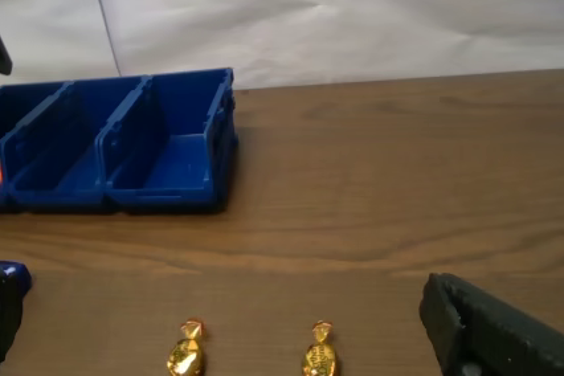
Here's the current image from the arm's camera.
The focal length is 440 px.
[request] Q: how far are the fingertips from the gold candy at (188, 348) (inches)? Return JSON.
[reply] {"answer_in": 8}
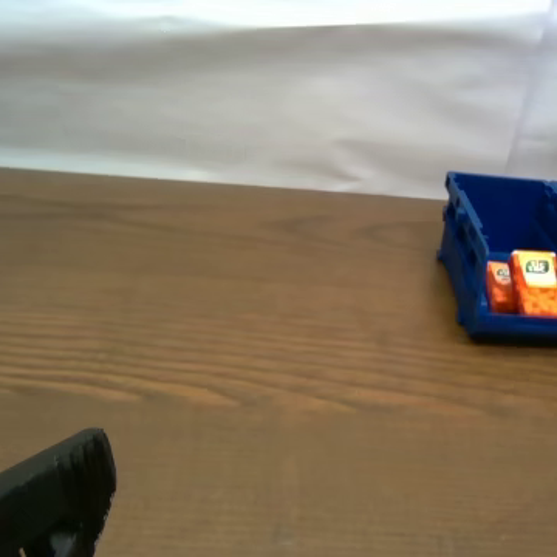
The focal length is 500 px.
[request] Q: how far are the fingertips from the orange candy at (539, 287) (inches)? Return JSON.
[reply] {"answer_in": 13}
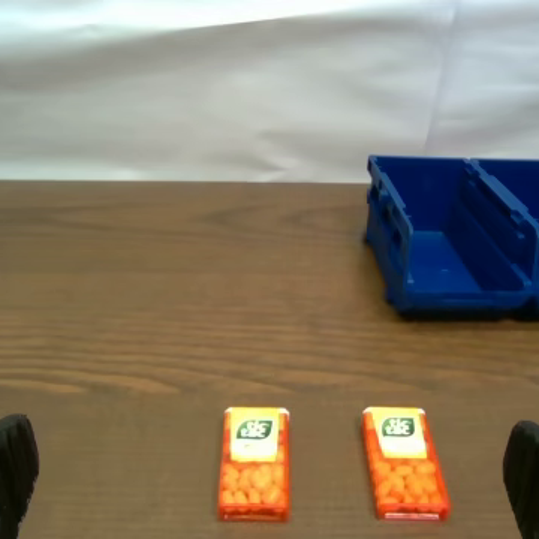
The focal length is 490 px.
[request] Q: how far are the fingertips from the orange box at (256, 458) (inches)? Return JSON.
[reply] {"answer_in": 7}
